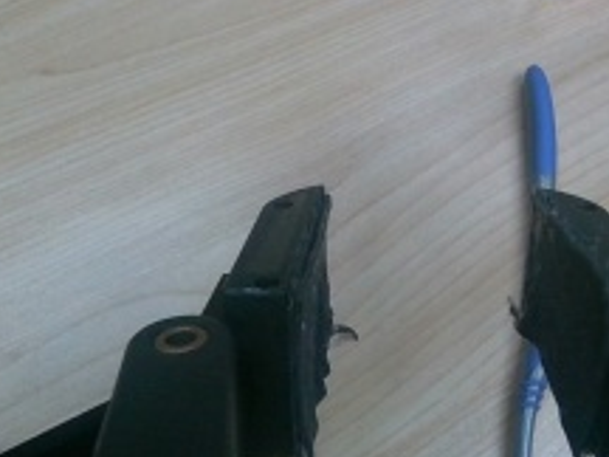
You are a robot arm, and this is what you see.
viewer distance to point (393, 83)	23.7 centimetres.
closer: point (551, 441) or point (184, 145)	Point (551, 441).
distant one of point (579, 289), point (342, 69)	Point (342, 69).
camera proximity point (43, 269) vs point (556, 7)	Point (43, 269).
point-to-point distance point (393, 83)–point (184, 145)	8.3 centimetres.
